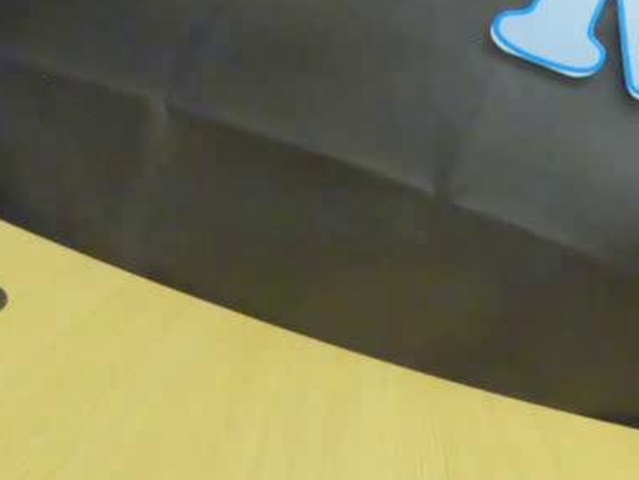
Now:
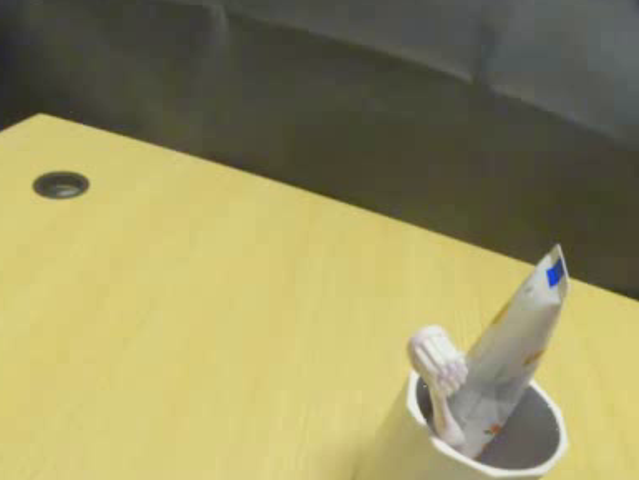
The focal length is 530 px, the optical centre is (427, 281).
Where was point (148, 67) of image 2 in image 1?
[83, 162]
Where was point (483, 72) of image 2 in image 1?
[446, 180]
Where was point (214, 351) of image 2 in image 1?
out of view
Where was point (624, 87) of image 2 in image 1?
[603, 193]
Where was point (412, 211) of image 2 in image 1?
[366, 336]
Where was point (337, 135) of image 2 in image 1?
[283, 250]
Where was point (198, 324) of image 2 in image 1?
out of view
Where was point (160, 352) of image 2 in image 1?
out of view
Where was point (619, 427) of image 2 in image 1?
out of view
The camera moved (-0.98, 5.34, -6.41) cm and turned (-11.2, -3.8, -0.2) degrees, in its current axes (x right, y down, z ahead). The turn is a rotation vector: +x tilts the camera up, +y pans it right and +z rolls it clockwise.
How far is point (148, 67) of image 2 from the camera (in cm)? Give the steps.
Match in image 1: (83, 162)
Lens distortion: too large to triangulate
Depth ≈ 56.1 cm
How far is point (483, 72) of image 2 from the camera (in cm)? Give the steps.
Match in image 1: (446, 180)
Lens distortion: too large to triangulate
Depth ≈ 57.1 cm
